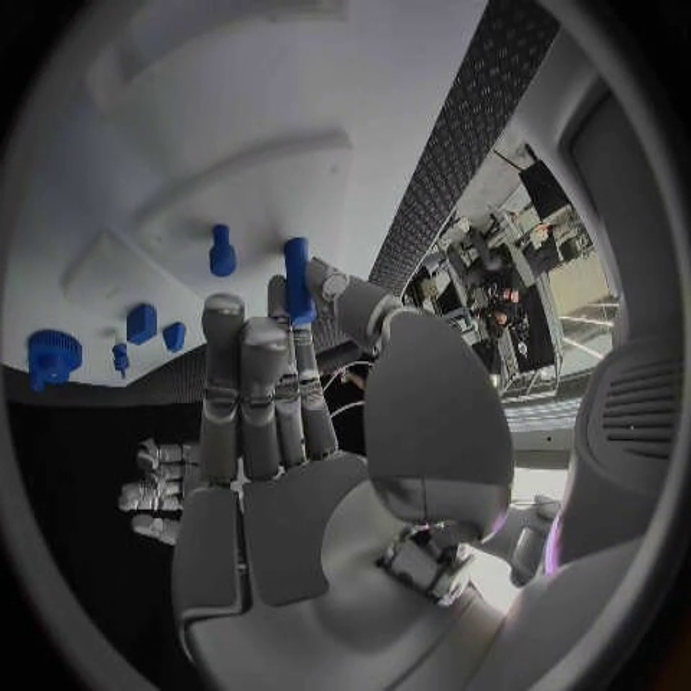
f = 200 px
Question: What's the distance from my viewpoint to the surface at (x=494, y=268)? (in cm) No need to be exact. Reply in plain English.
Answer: 179 centimetres.

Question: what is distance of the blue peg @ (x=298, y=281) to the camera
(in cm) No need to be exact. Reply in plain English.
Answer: 11 centimetres, roughly.

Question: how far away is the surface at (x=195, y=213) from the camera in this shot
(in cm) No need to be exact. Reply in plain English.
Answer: Roughly 7 centimetres from the viewpoint.

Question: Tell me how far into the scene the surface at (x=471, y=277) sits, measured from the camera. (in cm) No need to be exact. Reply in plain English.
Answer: The depth is 204 centimetres.

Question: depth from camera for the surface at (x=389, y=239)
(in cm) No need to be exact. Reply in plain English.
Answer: 18 centimetres or so.

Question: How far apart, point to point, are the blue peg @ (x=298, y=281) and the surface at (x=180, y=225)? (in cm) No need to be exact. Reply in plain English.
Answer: ~7 centimetres

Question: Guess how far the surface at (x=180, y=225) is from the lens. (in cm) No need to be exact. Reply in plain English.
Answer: About 7 centimetres.

